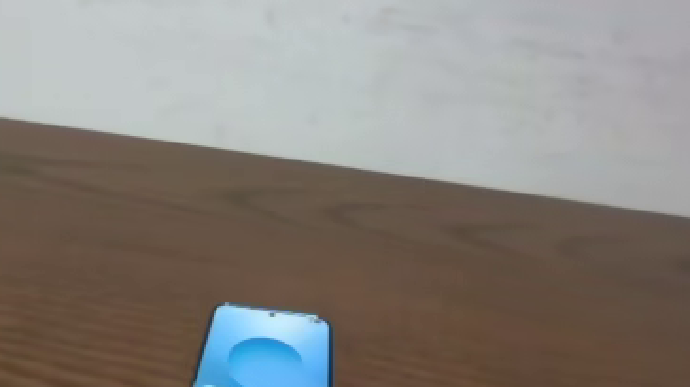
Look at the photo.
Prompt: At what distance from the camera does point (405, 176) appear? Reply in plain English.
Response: The depth of point (405, 176) is 63.8 centimetres.

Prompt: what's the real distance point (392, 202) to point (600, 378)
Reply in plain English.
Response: A string stretched from point (392, 202) to point (600, 378) would measure 23.5 centimetres.

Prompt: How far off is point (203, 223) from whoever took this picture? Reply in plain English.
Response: In camera coordinates, point (203, 223) has a depth of 47.6 centimetres.

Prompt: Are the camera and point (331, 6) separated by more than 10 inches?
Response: yes

